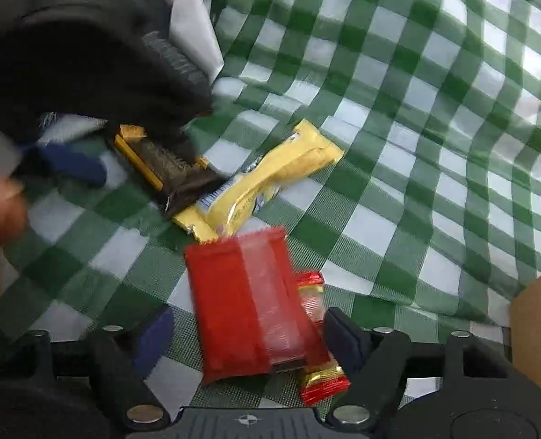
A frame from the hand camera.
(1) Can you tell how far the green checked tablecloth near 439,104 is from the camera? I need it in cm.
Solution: approx. 32.7 cm
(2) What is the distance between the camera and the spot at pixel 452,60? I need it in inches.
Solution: approx. 11.5 in
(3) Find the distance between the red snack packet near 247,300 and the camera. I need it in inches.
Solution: approx. 5.8 in
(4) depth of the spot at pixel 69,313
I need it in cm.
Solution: approx. 13.3 cm
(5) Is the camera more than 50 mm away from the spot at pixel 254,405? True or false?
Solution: true
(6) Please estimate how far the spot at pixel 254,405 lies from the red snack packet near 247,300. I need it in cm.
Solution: approx. 4.6 cm
